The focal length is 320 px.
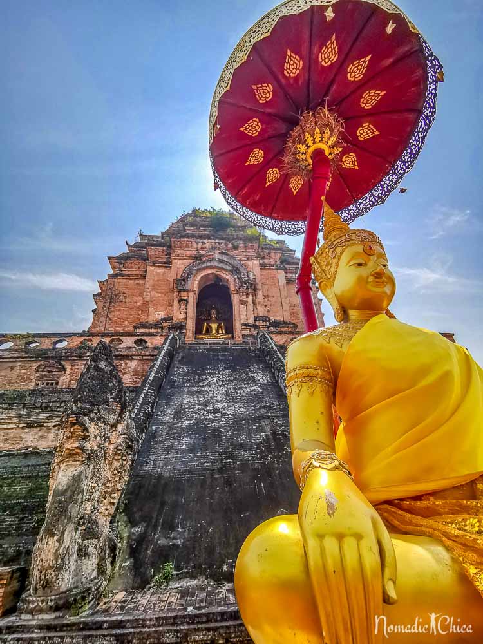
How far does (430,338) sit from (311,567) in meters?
1.30

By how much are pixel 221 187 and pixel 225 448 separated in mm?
3902

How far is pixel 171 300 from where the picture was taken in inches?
616

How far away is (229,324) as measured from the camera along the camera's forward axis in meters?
16.6

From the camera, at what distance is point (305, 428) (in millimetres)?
1699

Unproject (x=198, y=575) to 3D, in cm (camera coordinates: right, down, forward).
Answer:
(-45, 267, 337)

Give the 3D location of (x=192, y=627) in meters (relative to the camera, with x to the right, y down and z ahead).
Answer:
(-0.39, 2.45, 2.56)

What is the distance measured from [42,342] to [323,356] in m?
11.3

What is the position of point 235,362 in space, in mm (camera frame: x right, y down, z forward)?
(-164, 1077, 8539)

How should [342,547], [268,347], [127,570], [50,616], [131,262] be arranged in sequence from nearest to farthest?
1. [342,547]
2. [50,616]
3. [127,570]
4. [268,347]
5. [131,262]

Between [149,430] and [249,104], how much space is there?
4.94 meters

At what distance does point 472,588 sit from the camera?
1.17 meters

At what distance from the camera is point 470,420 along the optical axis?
1529 millimetres

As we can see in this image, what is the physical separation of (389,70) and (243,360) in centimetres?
667

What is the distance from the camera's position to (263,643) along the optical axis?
1.11m

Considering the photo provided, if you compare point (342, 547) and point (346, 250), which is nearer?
point (342, 547)

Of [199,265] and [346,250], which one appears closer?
[346,250]

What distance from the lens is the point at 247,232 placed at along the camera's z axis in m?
18.3

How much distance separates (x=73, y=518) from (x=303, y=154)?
4.44 meters

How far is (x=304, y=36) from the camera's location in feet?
9.96

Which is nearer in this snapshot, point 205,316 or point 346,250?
point 346,250

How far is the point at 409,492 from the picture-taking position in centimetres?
146

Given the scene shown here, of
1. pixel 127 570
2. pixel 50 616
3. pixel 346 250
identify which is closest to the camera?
pixel 346 250
